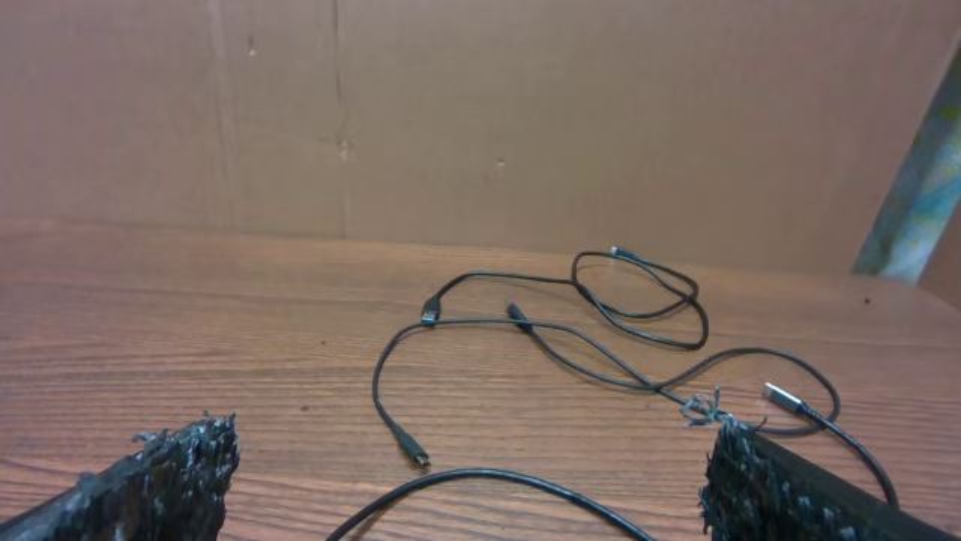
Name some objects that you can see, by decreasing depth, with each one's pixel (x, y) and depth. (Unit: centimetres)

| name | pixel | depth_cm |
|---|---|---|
| black cable | [777, 395] | 38.7 |
| black cable | [388, 499] | 28.7 |

